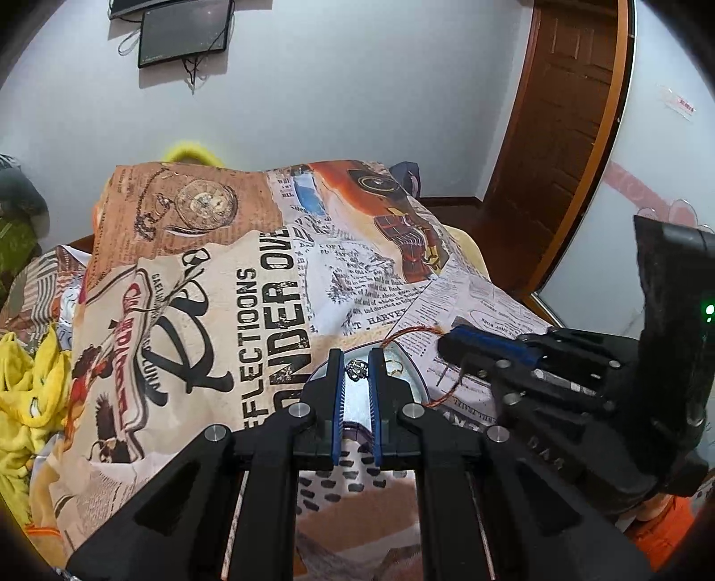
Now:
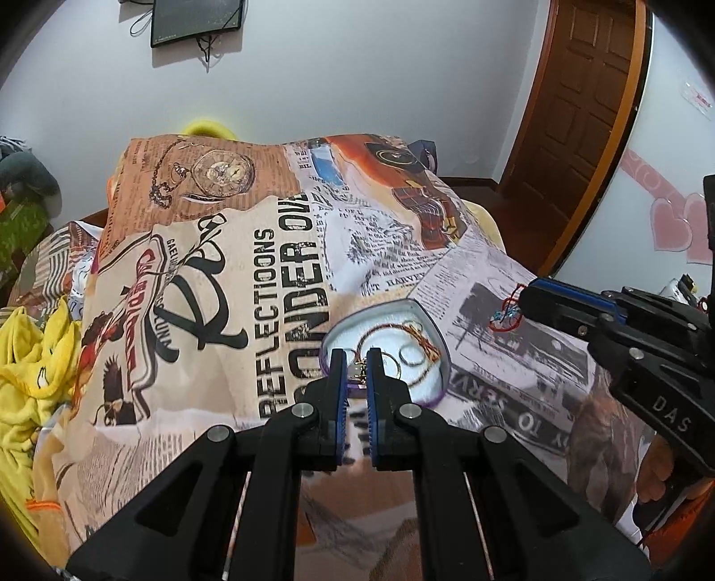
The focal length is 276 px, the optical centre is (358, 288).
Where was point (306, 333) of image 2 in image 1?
[290, 375]
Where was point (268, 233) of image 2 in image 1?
[250, 272]
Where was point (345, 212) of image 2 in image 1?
[326, 247]
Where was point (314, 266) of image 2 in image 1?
[296, 307]
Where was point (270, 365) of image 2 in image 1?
[255, 408]
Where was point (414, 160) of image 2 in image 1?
[396, 186]
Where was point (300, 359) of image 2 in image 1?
[284, 401]
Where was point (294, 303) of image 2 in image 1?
[277, 345]
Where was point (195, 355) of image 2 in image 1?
[184, 399]
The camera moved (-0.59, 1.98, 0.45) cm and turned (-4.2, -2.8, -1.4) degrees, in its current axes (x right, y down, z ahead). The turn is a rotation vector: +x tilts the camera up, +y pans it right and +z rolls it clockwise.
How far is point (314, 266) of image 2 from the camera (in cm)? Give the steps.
In image 1: (296, 307)
Lens distortion: small
Without the rotation = (296, 307) rotated by (4.2, 2.8, 1.4) degrees = (310, 285)
Disparity in y = 285 - 266 = 19 px
Pixels from centre = 285 - 288 = -3 px
Depth = (focal length × move down - pixels from centre × move ahead) / disparity = (276 × 1.98 - (-3) × 0.45) / 19 = (546.48 - (-1.35)) / 19 = 547.83 / 19 = 28.8 cm
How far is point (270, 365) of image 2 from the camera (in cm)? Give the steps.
In image 1: (255, 408)
Lens distortion: too large to triangulate
Depth by eye ≈ 20.6 cm
